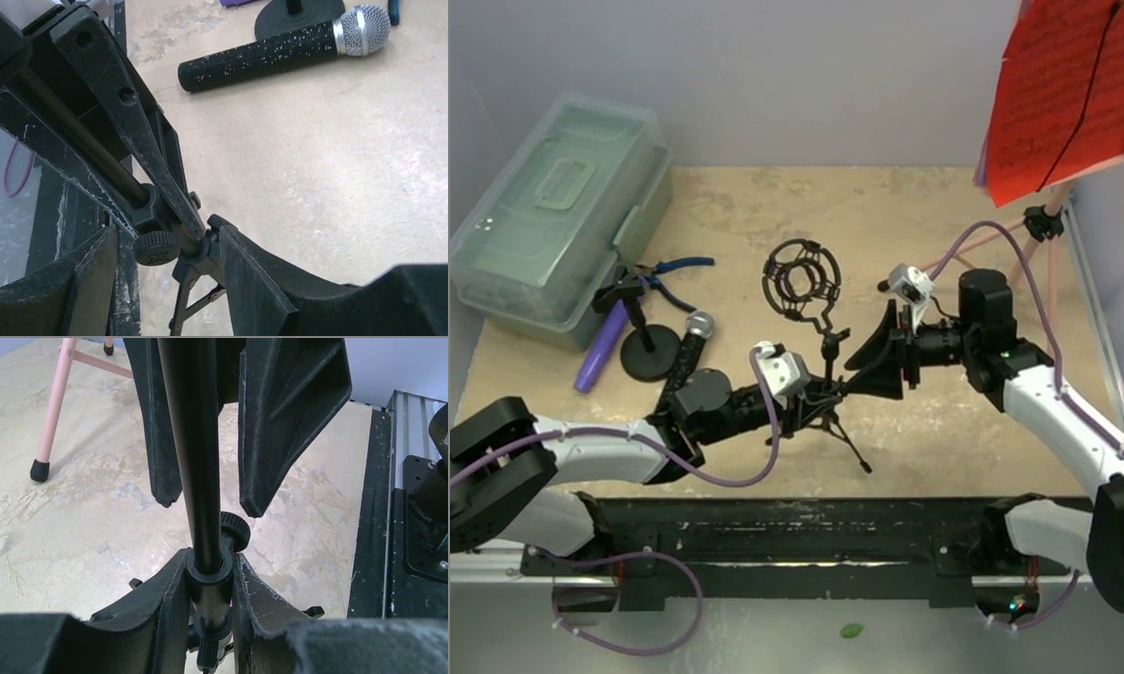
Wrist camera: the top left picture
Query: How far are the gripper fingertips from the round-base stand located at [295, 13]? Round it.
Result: The fingertips are 0.38 m from the round-base stand located at [295, 13].
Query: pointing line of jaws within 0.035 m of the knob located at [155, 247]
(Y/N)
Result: Y
